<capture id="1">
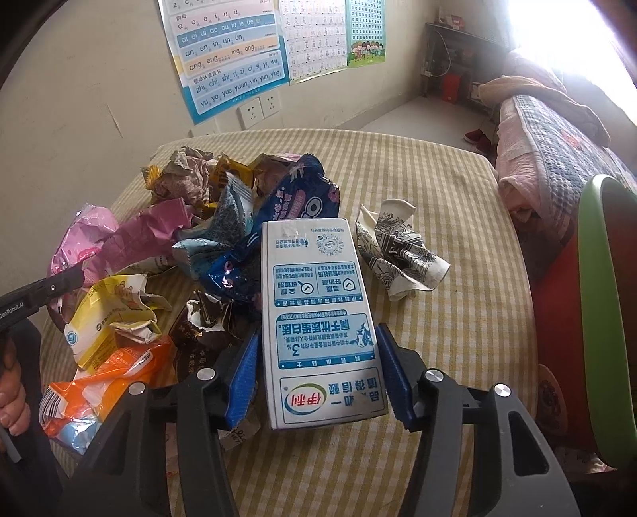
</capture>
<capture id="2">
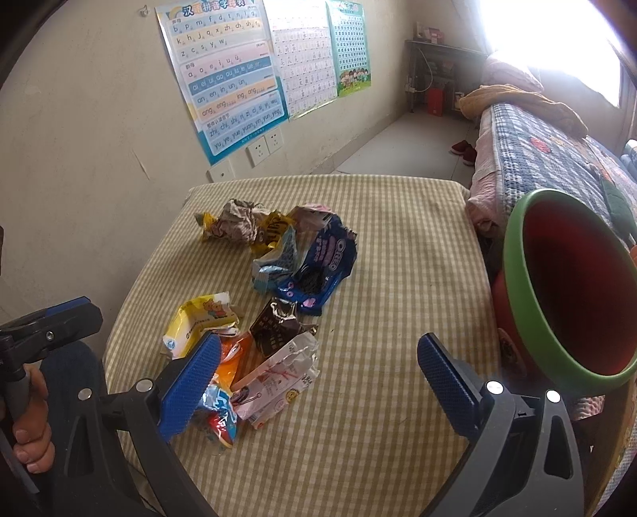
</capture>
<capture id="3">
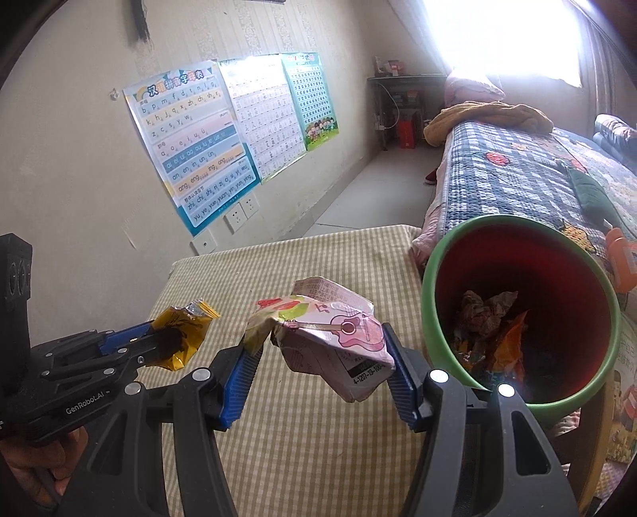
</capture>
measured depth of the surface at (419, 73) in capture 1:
140 cm.
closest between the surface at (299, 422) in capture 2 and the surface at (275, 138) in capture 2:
The surface at (299, 422) in capture 2.
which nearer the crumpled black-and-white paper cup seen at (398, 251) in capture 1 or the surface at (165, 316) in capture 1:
The crumpled black-and-white paper cup seen at (398, 251) in capture 1.
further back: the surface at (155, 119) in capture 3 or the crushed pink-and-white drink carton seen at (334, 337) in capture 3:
The surface at (155, 119) in capture 3.
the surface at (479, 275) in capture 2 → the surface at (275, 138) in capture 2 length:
87 cm.
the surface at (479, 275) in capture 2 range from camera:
26 cm.
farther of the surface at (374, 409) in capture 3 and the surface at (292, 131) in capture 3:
The surface at (292, 131) in capture 3.
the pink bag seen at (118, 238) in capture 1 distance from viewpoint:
16 cm.
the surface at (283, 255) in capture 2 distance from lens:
27 cm.
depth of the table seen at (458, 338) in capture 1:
14 cm.
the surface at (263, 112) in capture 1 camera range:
70 cm.
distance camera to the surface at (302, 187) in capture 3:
127 cm.
